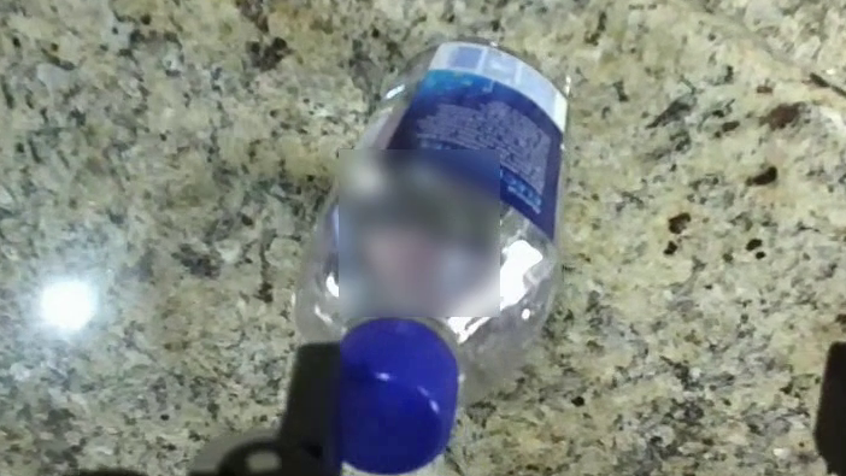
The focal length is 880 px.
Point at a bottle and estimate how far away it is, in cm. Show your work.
Position in the image: (430, 271)
Opposite edges: (321, 212), (548, 309)
Apparent size = √((548 − 321)² + (309 − 212)²) = 247 px
Actual size ≈ 6.3 cm
Depth = focal length × actual size / apparent size = 880 × 6.3 / 247 = 22.4 cm
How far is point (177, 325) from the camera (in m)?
0.41
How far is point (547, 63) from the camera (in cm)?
32.2
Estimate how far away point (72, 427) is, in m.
0.46
